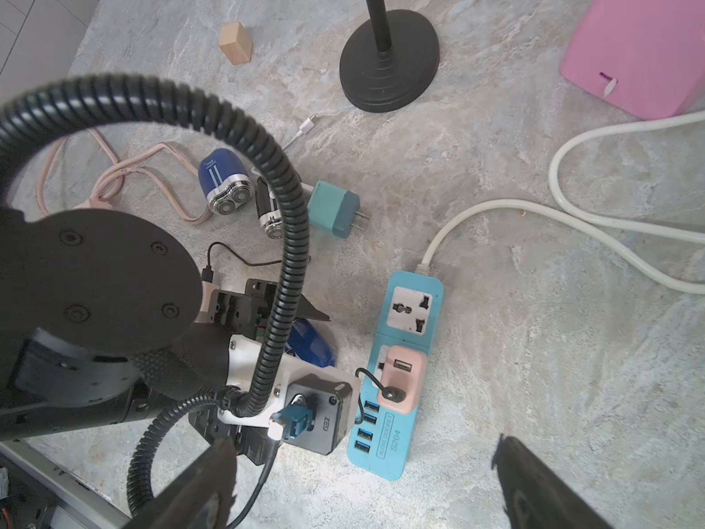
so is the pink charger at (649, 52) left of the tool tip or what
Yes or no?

No.

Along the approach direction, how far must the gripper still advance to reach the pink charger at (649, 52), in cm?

22.0 centimetres.

